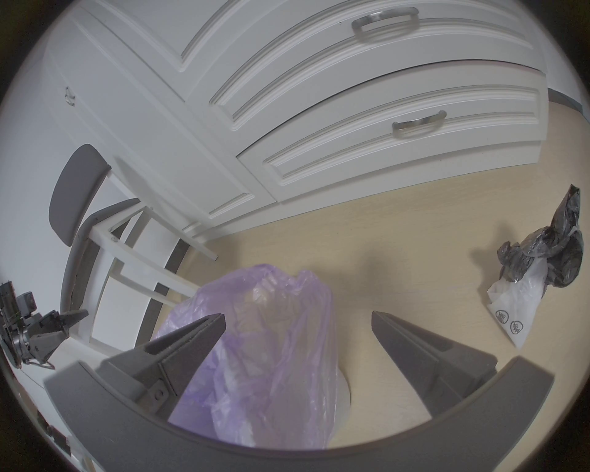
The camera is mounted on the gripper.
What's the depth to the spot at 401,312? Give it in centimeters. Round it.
22 cm

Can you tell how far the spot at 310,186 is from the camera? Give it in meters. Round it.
0.40 m

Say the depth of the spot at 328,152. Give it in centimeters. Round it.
32 cm

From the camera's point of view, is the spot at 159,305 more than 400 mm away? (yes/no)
yes

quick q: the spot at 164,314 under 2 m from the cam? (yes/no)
yes

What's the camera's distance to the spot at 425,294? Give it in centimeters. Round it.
21 cm

